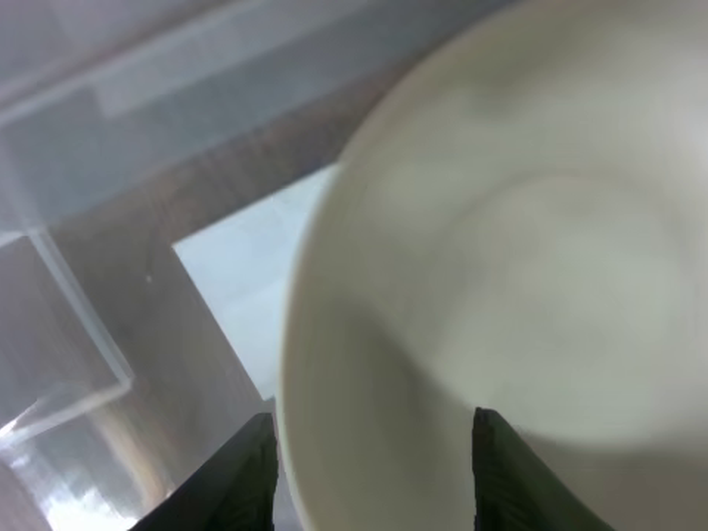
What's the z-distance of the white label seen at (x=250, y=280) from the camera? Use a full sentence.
From the look of it, the white label seen at (x=250, y=280) is 7.3 inches from the camera.
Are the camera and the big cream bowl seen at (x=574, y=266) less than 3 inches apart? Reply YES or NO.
NO.
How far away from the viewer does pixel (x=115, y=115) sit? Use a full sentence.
Seen from the camera, pixel (x=115, y=115) lies at a depth of 6.8 inches.
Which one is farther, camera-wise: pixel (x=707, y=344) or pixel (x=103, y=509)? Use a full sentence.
Measured from the camera, the farther of pixel (x=707, y=344) and pixel (x=103, y=509) is pixel (x=103, y=509).
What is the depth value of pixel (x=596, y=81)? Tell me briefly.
Measured from the camera, pixel (x=596, y=81) is 5.8 inches away.
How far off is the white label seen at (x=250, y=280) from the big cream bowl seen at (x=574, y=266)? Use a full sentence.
distance from the big cream bowl seen at (x=574, y=266) to the white label seen at (x=250, y=280) is roughly 4.8 inches
